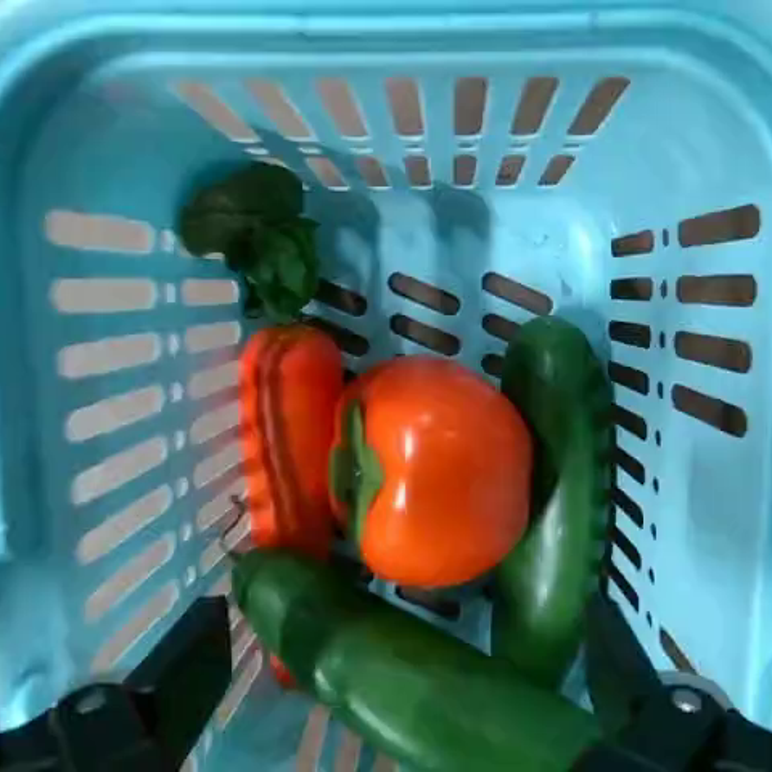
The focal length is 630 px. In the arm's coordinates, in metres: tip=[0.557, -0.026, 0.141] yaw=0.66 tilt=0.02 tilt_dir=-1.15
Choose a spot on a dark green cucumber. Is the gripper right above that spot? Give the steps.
Dark green cucumber: at (449, 708)
Where the gripper would land: (422, 527)
Error right in the image ≈ 0.008 m
Error up in the image ≈ -0.067 m
Image right, in the arm's axes = (cos(yaw), sin(yaw)) = (cos(0.66), sin(0.66)) = (0.790, 0.613)
Image up, in the arm's axes = (-sin(yaw), cos(yaw)) = (-0.613, 0.790)
Move = error right · image right + error up · image up = 0.008 · (0.790, 0.613) + (-0.067) · (-0.613, 0.790) = (0.047, -0.048) m
Target = tip + move = (0.557, -0.026) + (0.047, -0.048) = (0.604, -0.074) m
Length of the move = √(0.047² + (-0.048)²) = 0.067 m
Lined up (within 0.02 m)? 0.067 ≥ 0.02, so no
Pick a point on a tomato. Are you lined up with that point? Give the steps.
Tomato: at (431, 446)
Where the gripper would land: (422, 527)
Error right in the image ≈ 0.004 m
Error up in the image ≈ 0.028 m
Image right, in the arm's axes = (cos(yaw), sin(yaw)) = (cos(0.66), sin(0.66)) = (0.790, 0.613)
Image up, in the arm's axes = (-sin(yaw), cos(yaw)) = (-0.613, 0.790)
Move = error right · image right + error up · image up = 0.004 · (0.790, 0.613) + 0.028 · (-0.613, 0.790) = (-0.014, 0.025) m
Target = tip + move = (0.557, -0.026) + (-0.014, 0.025) = (0.543, -0.001) m
Length of the move = √((-0.014)² + 0.025²) = 0.029 m
Lined up (within 0.02 m)? 0.029 ≥ 0.02, so no
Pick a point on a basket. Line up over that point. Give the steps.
Basket: at (648, 172)
Where the gripper would land: (422, 527)
Error right in the image ≈ 0.075 m
Error up in the image ≈ 0.116 m
Image right, in the arm's axes = (cos(yaw), sin(yaw)) = (cos(0.66), sin(0.66)) = (0.790, 0.613)
Image up, in the arm's axes = (-sin(yaw), cos(yaw)) = (-0.613, 0.790)
Move = error right · image right + error up · image up = 0.075 · (0.790, 0.613) + 0.116 · (-0.613, 0.790) = (-0.012, 0.138) m
Target = tip + move = (0.557, -0.026) + (-0.012, 0.138) = (0.545, 0.112) m
Length of the move = √((-0.012)² + 0.138²) = 0.139 m
Lined up before the move (within 0.02 m)? 0.139 ≥ 0.02, so no
